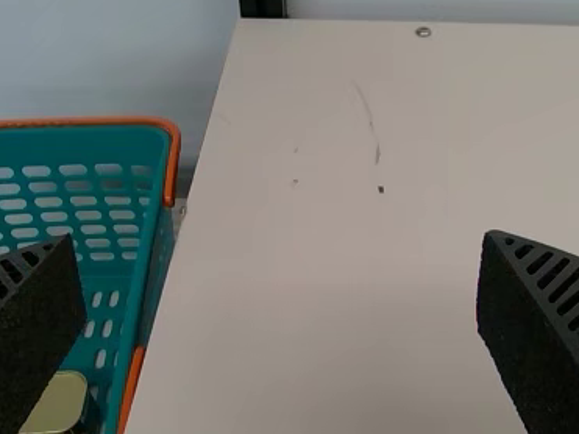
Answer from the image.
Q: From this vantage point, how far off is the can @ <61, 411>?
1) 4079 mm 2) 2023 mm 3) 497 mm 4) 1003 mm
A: 3
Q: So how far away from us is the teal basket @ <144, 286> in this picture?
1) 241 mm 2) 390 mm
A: 2
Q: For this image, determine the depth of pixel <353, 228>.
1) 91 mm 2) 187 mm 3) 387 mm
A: 3
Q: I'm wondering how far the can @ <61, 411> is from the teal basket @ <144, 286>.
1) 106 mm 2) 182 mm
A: 2
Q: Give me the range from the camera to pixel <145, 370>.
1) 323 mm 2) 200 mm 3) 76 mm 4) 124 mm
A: 1
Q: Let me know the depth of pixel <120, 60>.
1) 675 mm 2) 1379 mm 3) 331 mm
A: 1
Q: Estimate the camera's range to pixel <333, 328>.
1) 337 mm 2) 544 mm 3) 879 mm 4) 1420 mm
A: 1
